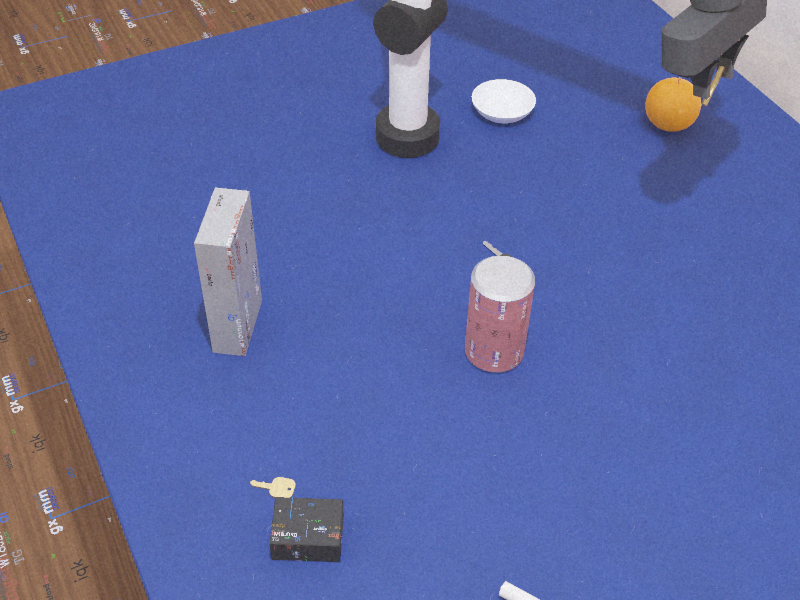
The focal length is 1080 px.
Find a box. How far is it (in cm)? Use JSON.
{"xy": [229, 270], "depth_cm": 109.4}
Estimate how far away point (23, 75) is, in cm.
267.8
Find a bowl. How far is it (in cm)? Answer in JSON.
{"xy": [503, 100], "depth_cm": 151.0}
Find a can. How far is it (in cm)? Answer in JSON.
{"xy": [498, 313], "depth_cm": 110.8}
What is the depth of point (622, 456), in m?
1.11
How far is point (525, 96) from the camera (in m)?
1.50
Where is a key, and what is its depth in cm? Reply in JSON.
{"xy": [277, 487], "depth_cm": 107.4}
